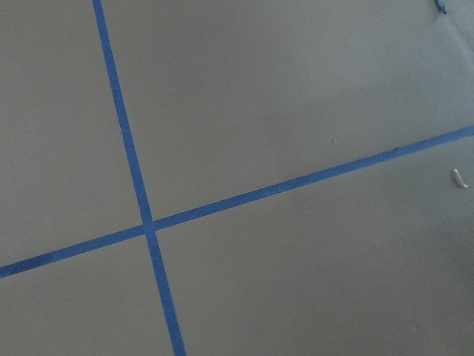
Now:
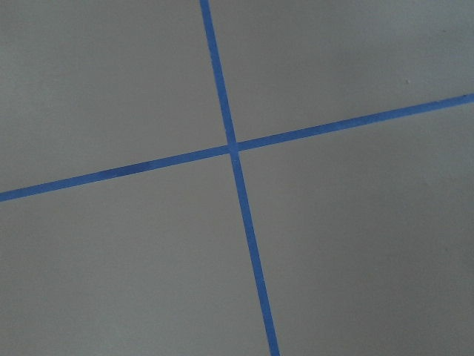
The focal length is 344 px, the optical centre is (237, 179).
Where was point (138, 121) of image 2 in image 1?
[40, 207]
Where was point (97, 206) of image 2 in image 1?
out of view
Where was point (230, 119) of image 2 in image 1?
[145, 196]
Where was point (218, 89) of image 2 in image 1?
[131, 165]
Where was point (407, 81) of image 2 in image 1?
[333, 140]
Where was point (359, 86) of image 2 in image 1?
[283, 149]
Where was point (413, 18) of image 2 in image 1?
[328, 81]
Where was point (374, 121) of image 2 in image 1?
[304, 183]
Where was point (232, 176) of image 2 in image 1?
[149, 261]
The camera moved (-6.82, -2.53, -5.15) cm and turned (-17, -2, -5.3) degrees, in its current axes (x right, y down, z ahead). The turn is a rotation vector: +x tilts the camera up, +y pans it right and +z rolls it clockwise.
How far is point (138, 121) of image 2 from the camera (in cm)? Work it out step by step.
In image 1: (40, 207)
Lens distortion: small
Without the rotation = (40, 207) rotated by (17, 2, 5.3) degrees = (53, 86)
Shift in x = 53 - 138 = -85 px
Pixels from centre = 53 - 237 = -184 px
Depth = (focal length * move right - pixels from centre * move ahead) / shift = (344 * (-6.82) - (-184) * (-5.15)) / (-85) = (-2346.08 - 947.6) / (-85) = -3293.68 / (-85) = 38.7 cm
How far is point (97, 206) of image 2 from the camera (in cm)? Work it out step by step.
In image 1: out of view, so can't triangulate
Depth by eye ~ 38.8 cm
